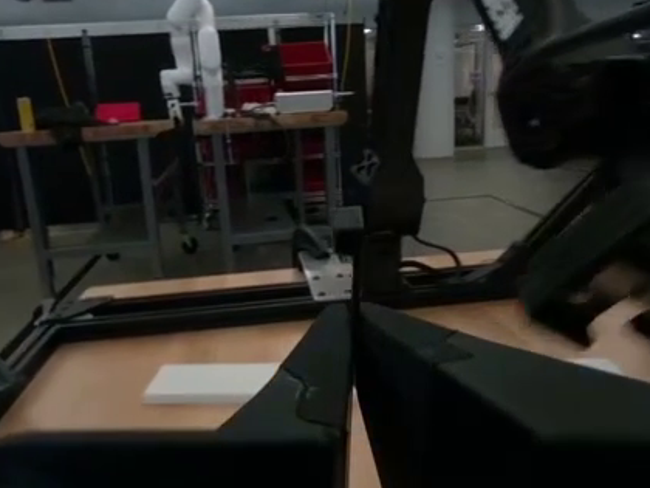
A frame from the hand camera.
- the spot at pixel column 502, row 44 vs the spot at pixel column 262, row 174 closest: The spot at pixel column 502, row 44
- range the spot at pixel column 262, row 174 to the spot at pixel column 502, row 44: 137 inches
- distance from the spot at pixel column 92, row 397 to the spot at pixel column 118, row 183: 130 inches
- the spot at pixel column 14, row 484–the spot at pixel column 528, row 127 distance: 11 inches
